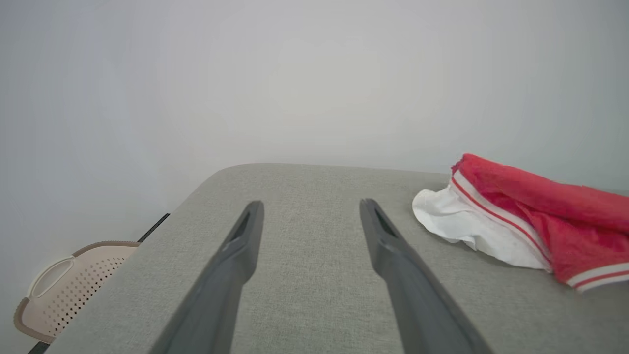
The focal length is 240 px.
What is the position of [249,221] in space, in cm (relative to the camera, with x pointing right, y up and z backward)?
(-2.3, -1.9, -9.0)

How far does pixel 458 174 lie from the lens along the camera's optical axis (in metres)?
0.296

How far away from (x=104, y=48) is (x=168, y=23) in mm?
193

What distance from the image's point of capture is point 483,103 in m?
0.515

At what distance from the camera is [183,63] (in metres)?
0.560

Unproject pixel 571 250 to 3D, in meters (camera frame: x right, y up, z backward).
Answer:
(0.244, -0.075, -0.213)

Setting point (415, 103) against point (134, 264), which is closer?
point (134, 264)

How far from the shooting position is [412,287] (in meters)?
0.065

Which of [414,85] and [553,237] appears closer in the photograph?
[553,237]

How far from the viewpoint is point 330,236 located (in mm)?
306

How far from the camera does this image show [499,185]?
0.263 metres

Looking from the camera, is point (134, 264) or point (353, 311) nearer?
point (353, 311)

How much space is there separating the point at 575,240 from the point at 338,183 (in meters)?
0.291

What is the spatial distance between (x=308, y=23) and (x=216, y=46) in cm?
21.2

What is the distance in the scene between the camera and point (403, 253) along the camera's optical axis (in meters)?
0.073

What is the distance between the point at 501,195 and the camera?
271 mm

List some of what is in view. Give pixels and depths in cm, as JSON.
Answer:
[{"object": "basket", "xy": [64, 289], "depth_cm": 52.6}, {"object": "wall", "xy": [315, 73], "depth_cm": 53.4}]

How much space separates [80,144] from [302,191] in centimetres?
57.3
